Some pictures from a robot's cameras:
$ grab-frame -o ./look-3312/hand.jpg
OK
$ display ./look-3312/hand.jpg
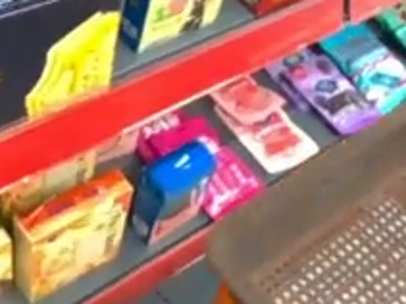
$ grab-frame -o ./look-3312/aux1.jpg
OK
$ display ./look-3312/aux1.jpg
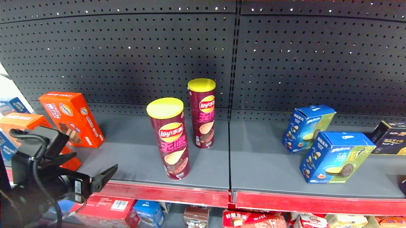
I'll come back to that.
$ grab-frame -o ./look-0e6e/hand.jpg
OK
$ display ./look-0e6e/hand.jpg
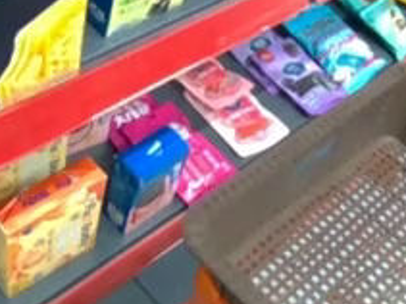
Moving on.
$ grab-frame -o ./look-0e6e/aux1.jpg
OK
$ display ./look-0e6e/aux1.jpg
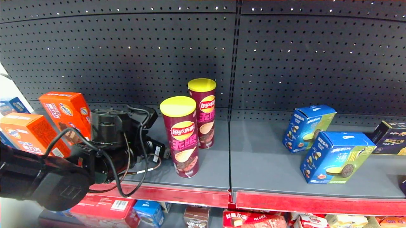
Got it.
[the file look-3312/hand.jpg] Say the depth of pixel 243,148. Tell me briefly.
Close to 106.6 cm.
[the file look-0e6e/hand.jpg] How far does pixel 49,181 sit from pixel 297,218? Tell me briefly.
It's about 29.6 cm.
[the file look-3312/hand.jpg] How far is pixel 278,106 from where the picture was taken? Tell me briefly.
About 112.6 cm.
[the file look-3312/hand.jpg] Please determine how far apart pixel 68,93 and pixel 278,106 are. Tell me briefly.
Best guess: 70.4 cm.
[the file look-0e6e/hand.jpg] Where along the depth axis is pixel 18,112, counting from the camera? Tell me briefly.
The depth is 45.6 cm.
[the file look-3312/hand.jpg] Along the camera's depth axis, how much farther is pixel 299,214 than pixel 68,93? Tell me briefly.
by 13.3 cm
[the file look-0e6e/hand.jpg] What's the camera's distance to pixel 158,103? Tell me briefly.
I'd estimate 106.5 cm.
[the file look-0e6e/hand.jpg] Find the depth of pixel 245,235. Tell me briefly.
Its depth is about 60.6 cm.
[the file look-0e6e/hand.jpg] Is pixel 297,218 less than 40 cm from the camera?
no
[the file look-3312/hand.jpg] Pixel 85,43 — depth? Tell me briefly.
I'd estimate 43.5 cm.
